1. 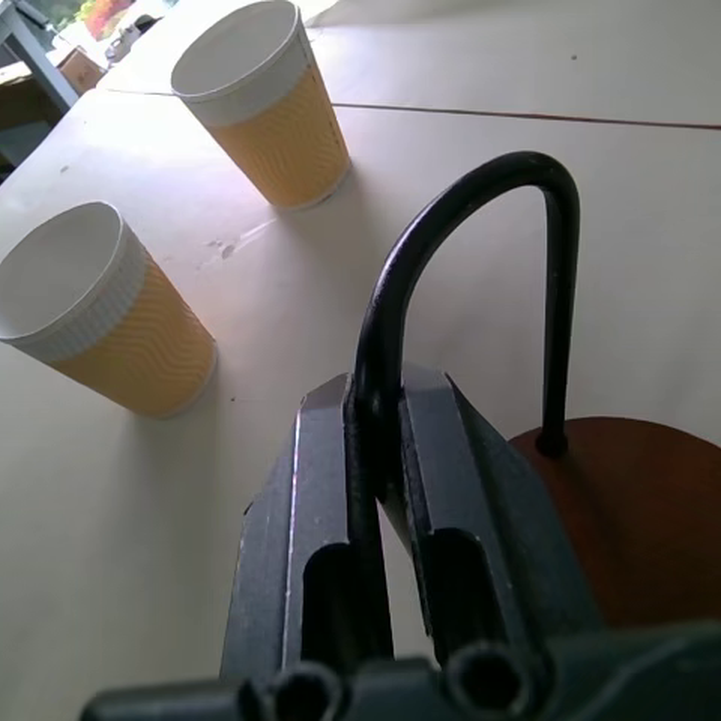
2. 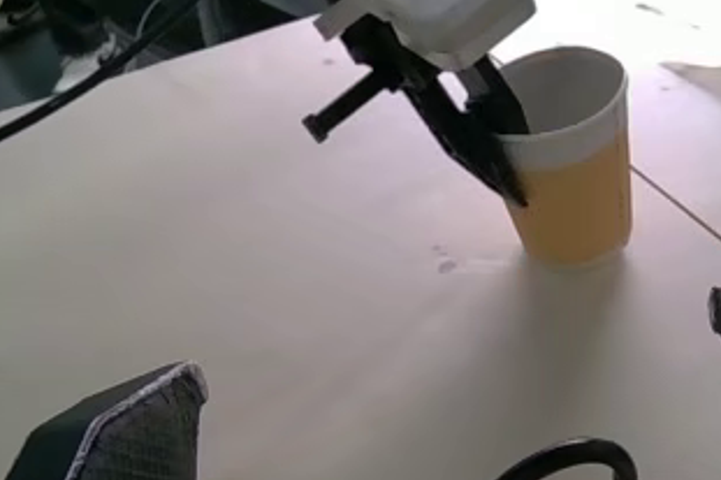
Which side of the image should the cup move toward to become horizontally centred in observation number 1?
Right
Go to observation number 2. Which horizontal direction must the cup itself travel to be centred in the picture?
Left
